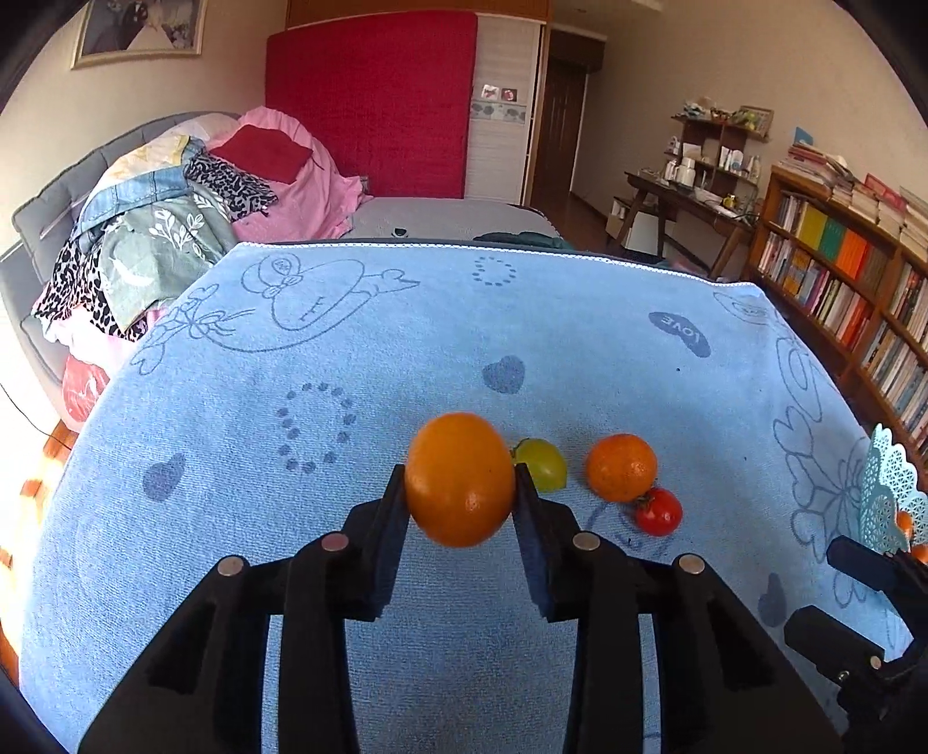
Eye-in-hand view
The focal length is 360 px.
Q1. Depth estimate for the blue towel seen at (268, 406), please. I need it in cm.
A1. It's roughly 20.2 centimeters from the lens.

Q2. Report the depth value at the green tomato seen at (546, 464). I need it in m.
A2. The depth is 0.173 meters.

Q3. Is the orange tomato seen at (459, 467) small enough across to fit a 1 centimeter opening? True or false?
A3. False

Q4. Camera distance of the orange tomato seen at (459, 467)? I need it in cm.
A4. Depth: 10.1 centimeters.

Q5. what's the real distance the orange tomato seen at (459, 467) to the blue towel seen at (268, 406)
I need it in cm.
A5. Close to 15.8 centimeters.

